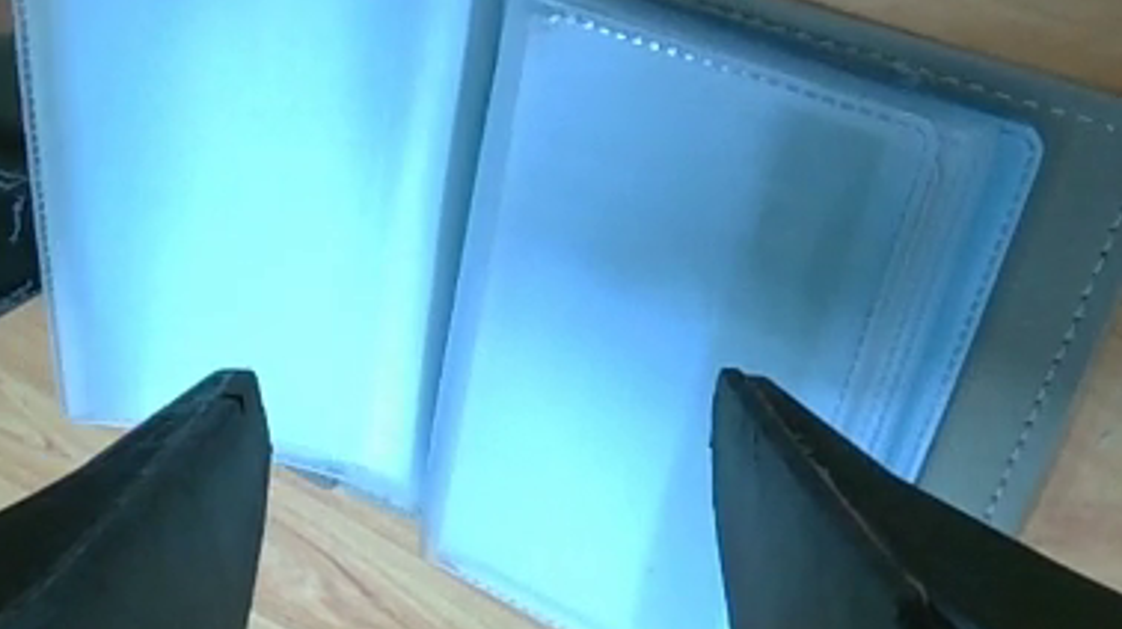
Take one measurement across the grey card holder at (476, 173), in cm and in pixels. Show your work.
Actual size ~ 14.3 cm
Opposite edges: (31, 138), (1055, 442)
Size in pixels = sqrt((1055 - 31)**2 + (442 - 138)**2) = 1068 px
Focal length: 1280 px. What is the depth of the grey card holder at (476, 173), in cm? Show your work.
Distance = focal length * actual size / size in pixels = 1280 * 14.3 / 1068 = 17.1 cm
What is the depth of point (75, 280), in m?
0.193
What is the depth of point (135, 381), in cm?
20.4
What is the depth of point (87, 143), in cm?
18.0
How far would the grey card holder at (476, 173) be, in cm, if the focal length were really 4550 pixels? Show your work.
Distance = focal length * actual size / size in pixels = 4550 * 14.3 / 1068 = 60.9 cm
